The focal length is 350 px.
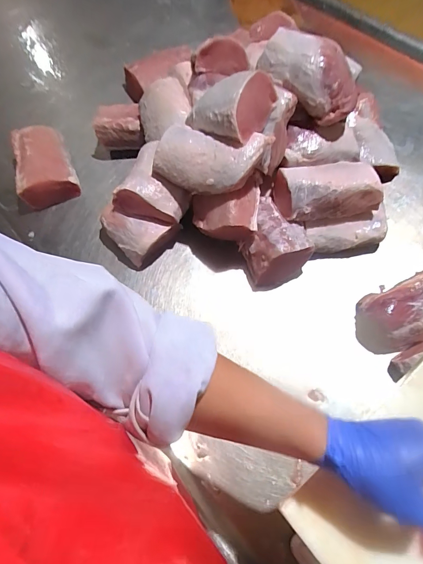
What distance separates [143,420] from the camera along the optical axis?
28.9cm

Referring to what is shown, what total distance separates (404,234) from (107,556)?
73.5cm

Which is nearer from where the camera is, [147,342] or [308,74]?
[147,342]

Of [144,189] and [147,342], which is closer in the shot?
[147,342]

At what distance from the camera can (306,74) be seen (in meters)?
0.680

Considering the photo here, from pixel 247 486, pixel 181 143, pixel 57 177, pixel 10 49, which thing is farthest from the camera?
pixel 10 49

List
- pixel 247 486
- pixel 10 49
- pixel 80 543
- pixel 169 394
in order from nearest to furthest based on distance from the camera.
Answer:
pixel 80 543
pixel 169 394
pixel 247 486
pixel 10 49

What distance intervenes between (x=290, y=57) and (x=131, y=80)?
0.402 meters

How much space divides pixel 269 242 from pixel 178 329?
13.53 inches

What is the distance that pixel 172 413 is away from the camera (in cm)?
28.5

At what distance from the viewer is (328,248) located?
2.204 ft

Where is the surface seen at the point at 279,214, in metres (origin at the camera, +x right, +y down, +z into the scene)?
(0.125, -0.122, 0.643)

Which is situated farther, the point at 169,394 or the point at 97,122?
the point at 97,122

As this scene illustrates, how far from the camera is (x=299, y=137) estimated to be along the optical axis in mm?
691

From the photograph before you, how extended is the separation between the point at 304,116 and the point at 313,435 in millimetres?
636

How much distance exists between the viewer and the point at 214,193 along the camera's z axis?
24.45 inches

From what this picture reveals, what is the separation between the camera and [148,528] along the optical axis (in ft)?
0.840

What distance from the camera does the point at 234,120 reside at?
0.581 meters

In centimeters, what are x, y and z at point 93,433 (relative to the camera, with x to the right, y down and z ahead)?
(-8.3, 10.7, 23.8)

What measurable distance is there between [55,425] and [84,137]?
0.874 metres

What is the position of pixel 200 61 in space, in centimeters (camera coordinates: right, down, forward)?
(-2.5, -48.7, 79.8)

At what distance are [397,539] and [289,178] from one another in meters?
0.552

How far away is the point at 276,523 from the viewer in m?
0.510
